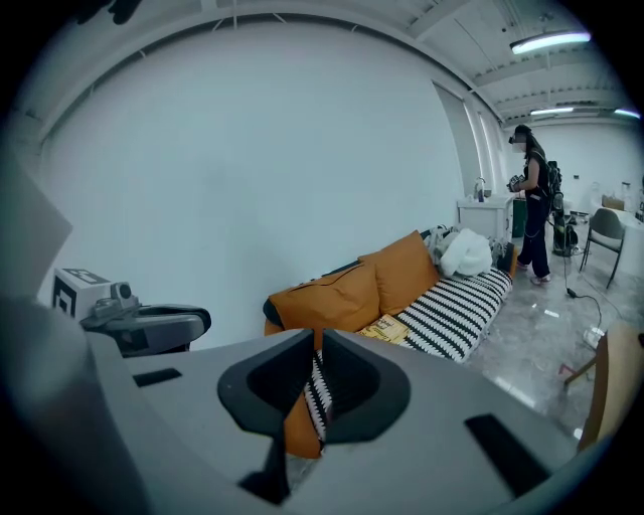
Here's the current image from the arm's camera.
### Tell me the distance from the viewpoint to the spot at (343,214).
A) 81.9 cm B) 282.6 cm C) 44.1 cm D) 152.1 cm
A

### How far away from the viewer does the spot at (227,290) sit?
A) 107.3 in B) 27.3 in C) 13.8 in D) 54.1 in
B

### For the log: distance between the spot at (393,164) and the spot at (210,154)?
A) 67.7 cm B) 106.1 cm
B

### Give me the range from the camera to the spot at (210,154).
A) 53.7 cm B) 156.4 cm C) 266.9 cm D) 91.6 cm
A

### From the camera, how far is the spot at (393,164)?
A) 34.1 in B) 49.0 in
A

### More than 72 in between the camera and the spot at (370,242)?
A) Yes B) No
B

